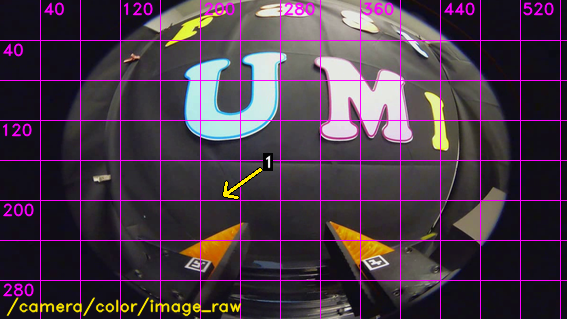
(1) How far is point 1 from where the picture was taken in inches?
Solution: 16.6 inches
